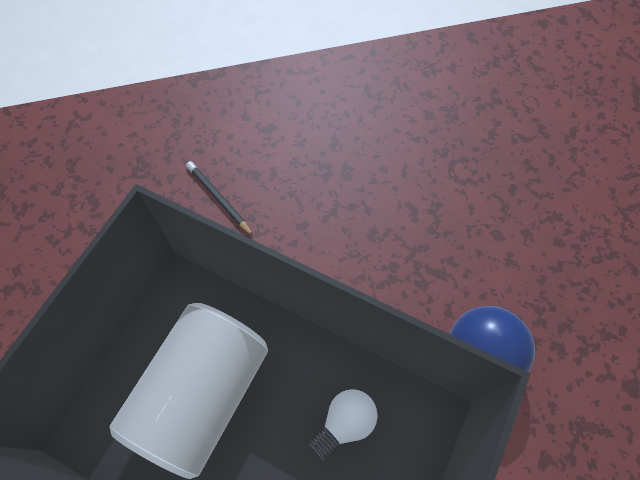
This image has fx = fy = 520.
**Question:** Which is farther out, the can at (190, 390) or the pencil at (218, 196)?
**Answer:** the pencil

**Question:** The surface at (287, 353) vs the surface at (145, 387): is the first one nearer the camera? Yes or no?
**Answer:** no

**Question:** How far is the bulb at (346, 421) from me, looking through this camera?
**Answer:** 39.1 cm

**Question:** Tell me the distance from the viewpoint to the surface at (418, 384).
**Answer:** 43.8 cm

